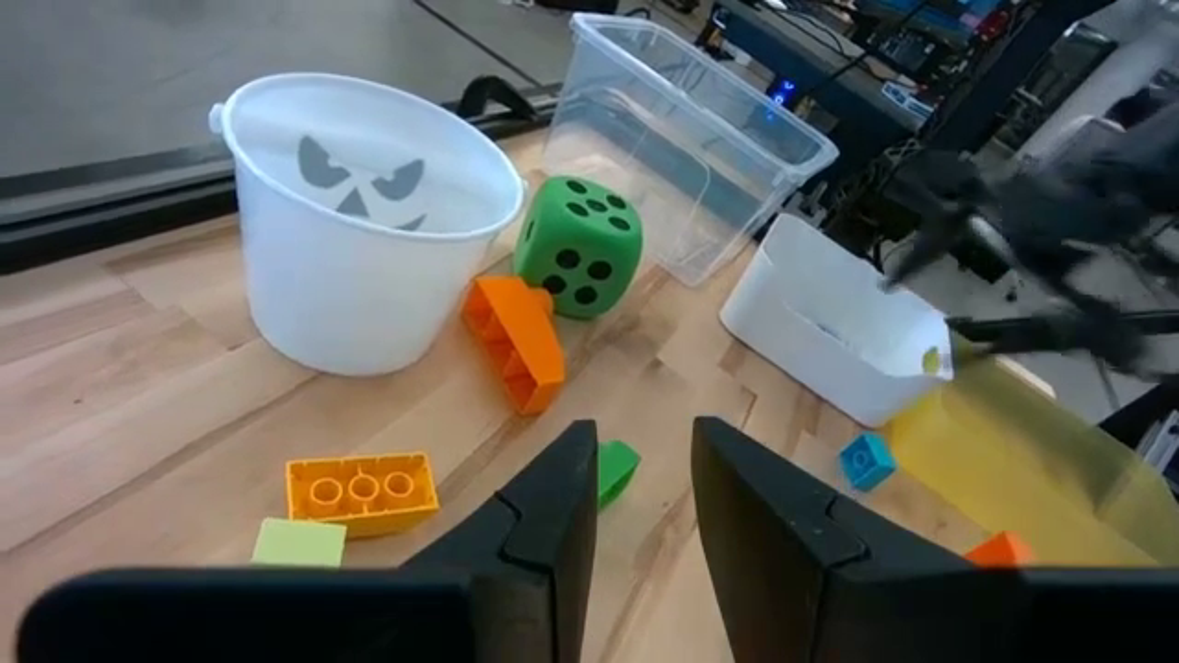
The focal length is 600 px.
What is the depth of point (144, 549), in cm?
24.1
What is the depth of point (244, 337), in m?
0.331
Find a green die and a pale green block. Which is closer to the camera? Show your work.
Green die: at (579, 245), depth ≈ 42.0 cm
Pale green block: at (297, 542), depth ≈ 23.7 cm
Compare the depths: 23.7 < 42.0
Answer: pale green block
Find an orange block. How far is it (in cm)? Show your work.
Position in the image: (505, 306)
Endpoints: (488, 356), (549, 321)
Apparent size = √((549 − 488)² + (356 − 321)²) = 70 px
Actual size ≈ 4.6 cm
Distance = focal length × actual size ÷ apparent size = 600 × 4.6 ÷ 70 = 39.4 cm
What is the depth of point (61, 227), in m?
0.311
